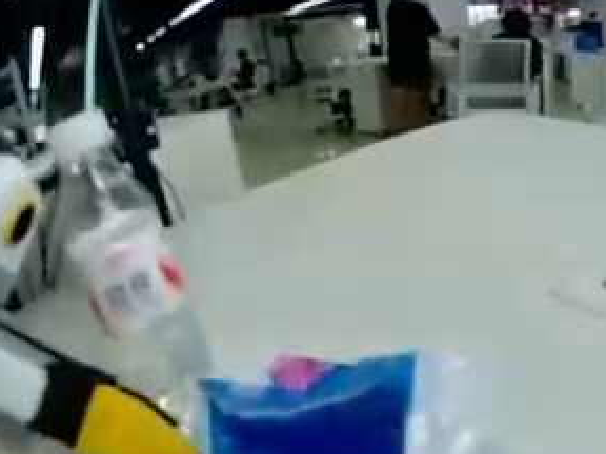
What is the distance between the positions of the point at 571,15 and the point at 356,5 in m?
2.65

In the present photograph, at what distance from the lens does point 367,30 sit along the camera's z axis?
518.3cm

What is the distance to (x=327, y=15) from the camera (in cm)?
535.1

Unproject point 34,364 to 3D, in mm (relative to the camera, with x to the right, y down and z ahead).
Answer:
(-97, 42, 130)

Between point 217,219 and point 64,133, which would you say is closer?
point 64,133

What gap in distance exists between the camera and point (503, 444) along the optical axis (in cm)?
16.9

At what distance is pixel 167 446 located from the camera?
13.9 centimetres

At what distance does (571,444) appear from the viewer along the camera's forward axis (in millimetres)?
157

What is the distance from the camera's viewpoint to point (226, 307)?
1.137ft

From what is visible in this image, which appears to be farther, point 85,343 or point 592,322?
point 85,343

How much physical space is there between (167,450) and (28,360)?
0.200ft

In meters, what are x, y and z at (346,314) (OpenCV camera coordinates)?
(0.030, 0.060, 0.300)

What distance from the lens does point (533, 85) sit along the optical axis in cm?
236.3

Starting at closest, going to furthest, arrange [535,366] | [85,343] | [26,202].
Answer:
[26,202] → [535,366] → [85,343]

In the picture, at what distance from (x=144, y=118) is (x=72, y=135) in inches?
17.77

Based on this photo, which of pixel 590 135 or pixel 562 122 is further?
pixel 562 122

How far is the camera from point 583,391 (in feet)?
0.60

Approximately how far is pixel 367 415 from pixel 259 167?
12.464ft

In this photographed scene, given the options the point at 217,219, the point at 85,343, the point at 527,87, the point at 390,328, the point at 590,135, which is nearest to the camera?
the point at 390,328

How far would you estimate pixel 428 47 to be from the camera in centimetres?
307.9

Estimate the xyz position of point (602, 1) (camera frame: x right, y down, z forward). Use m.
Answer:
(3.233, -2.903, 3.791)

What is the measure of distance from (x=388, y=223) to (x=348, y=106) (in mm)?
4262

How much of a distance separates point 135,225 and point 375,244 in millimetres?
235
